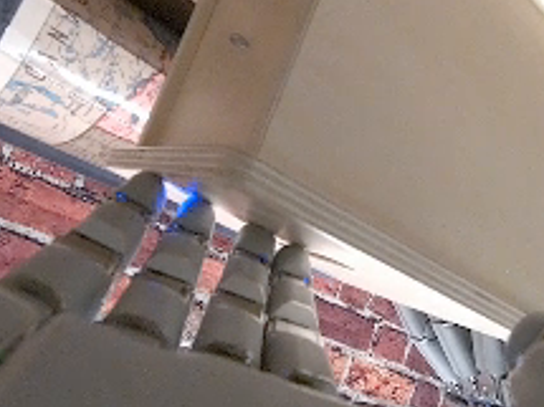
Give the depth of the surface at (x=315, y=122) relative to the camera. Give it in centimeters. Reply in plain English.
From the lens, the surface at (x=315, y=122) is about 13.2 cm away.
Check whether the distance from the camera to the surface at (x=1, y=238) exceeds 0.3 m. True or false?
True
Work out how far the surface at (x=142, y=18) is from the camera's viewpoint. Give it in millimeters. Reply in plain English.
Looking through the camera, the surface at (x=142, y=18) is about 347 mm away.
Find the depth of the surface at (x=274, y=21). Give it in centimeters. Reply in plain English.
In this image, the depth of the surface at (x=274, y=21) is roughly 14.9 cm.
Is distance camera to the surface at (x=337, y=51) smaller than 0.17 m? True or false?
True
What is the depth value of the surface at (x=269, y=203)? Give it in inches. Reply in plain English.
Seen from the camera, the surface at (x=269, y=203) lies at a depth of 5.1 in.
